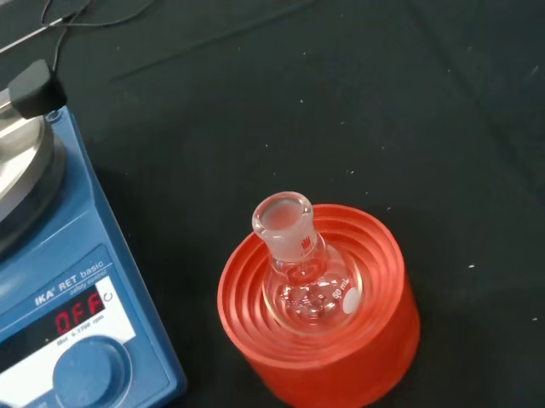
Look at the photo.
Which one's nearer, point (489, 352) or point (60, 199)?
point (489, 352)
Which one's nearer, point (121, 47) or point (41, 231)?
point (41, 231)
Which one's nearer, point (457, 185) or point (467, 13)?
point (457, 185)
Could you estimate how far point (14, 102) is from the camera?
32.1 cm
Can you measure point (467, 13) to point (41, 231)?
36.2 cm
